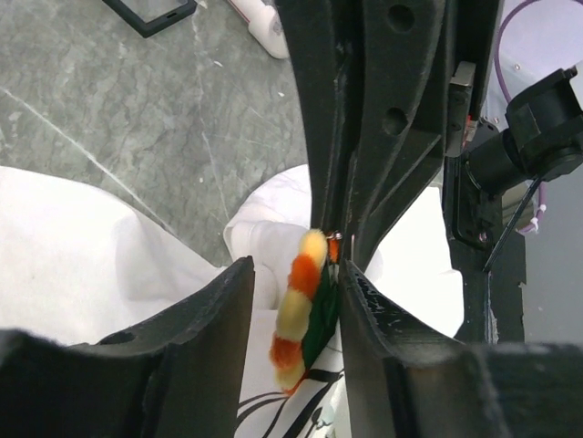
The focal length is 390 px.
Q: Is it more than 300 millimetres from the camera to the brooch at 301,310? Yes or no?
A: no
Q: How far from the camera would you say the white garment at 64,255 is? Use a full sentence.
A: From the viewpoint of this photo, the white garment at 64,255 is 268 millimetres away.
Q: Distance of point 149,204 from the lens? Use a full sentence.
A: The camera is separated from point 149,204 by 306 millimetres.
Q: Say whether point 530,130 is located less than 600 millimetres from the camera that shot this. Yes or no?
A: yes
